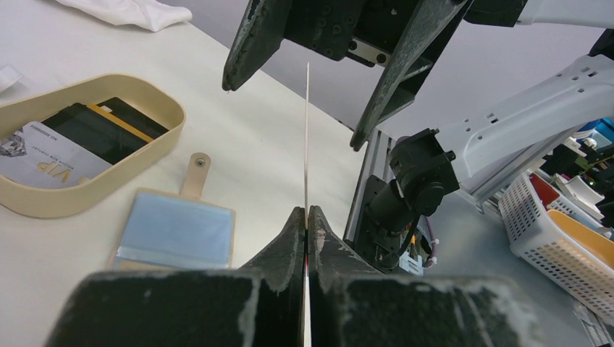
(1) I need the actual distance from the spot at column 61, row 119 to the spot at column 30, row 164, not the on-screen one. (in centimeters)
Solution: 5.6 centimeters
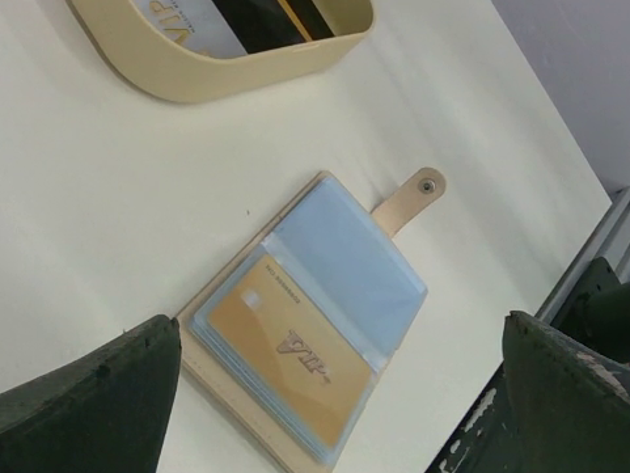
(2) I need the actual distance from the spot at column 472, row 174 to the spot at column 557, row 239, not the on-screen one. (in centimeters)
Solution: 12.0 centimeters
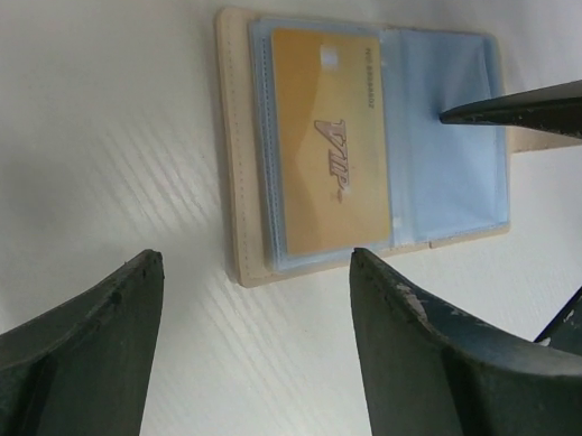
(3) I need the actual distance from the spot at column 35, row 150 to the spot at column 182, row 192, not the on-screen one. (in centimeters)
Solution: 5.1 centimeters
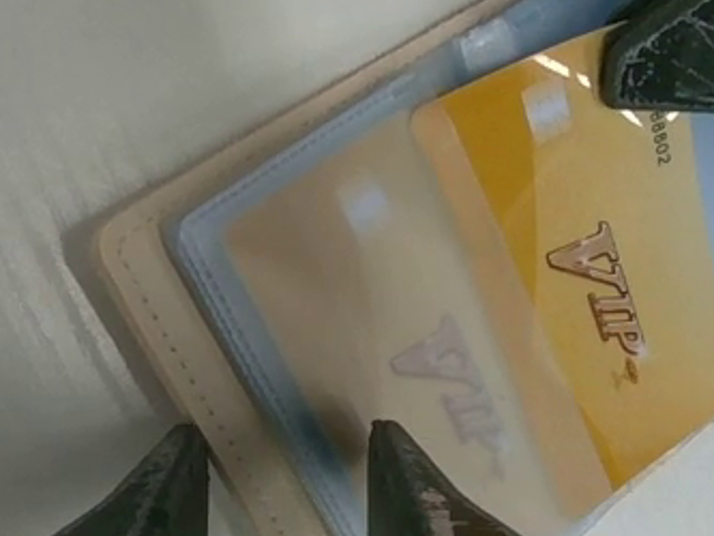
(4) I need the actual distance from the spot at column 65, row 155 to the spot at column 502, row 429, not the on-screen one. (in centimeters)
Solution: 9.1 centimeters
